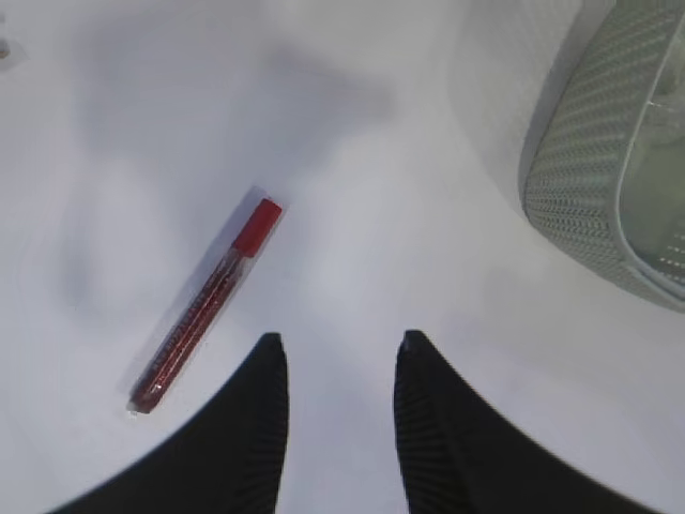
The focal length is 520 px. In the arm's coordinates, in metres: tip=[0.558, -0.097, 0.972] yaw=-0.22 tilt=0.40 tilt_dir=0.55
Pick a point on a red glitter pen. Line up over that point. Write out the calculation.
Red glitter pen: at (198, 316)
Going straight down, the gripper lands at: (239, 238)
Offset right in the picture ≈ -0.023 m
Offset up in the picture ≈ -0.040 m
Picture right, in the arm's axes = (cos(yaw), sin(yaw)) = (cos(-0.22), sin(-0.22)) = (0.976, -0.218)
Picture up, in the arm's axes = (-sin(yaw), cos(yaw)) = (0.218, 0.976)
Move = offset right × picture right + offset up × picture up = -0.023 × (0.976, -0.218) + (-0.040) × (0.218, 0.976) = (-0.031, -0.034) m
New position = tip + move = (0.558, -0.097) + (-0.031, -0.034) = (0.527, -0.131) m
Length of the move = √((-0.031)² + (-0.034)²) = 0.046 m
Lined up already (within 0.02 m)? 0.046 ≥ 0.02, so no
